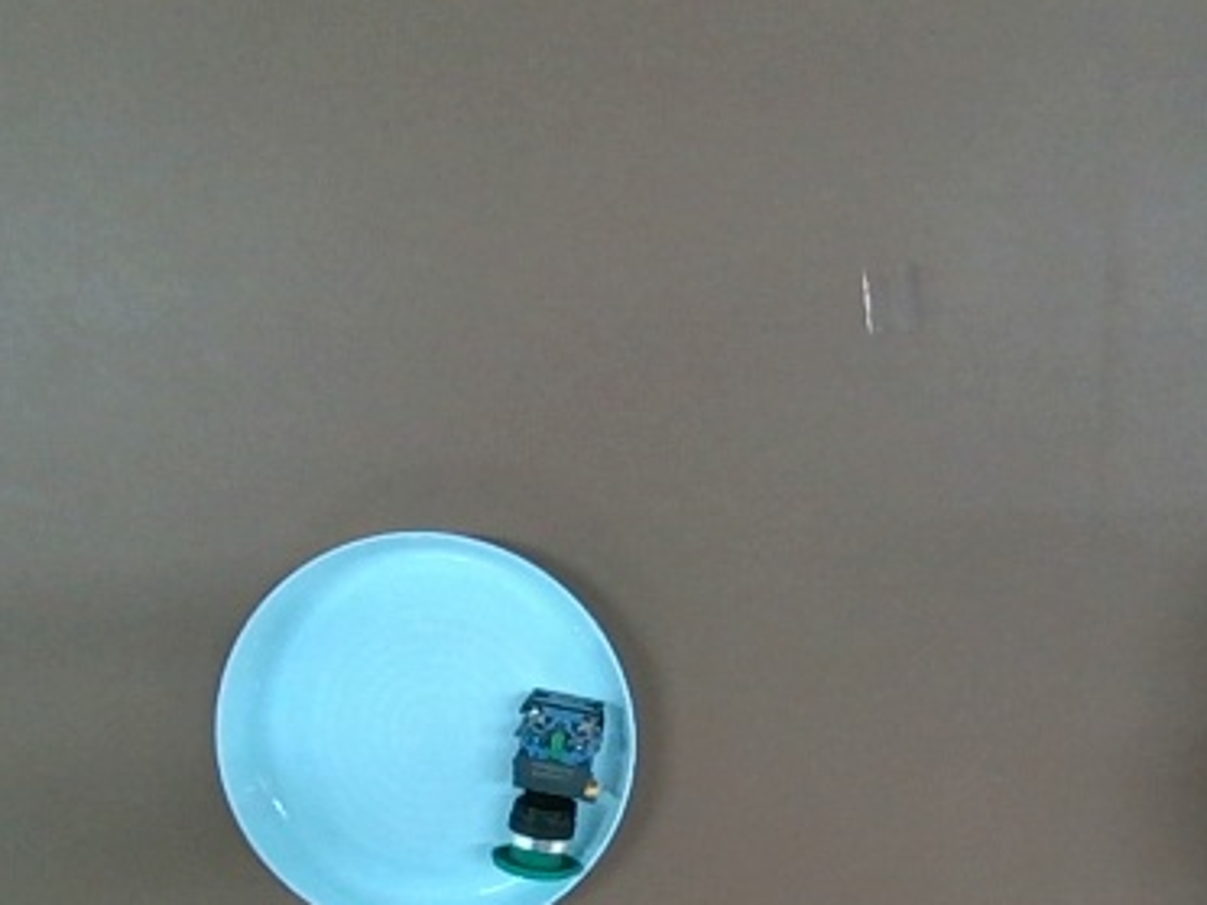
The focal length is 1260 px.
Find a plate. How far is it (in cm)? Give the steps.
Position in the image: (355, 763)
Edge pixels: (215, 736), (637, 736)
Size in pixels = 637 - 215 = 422 px
Physical size ≈ 18.5 cm
Depth = focal length × physical size / size in pixels = 1260 × 18.5 / 422 = 55.2 cm
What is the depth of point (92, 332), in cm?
54.5
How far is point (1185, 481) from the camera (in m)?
0.553
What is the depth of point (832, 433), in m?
0.550
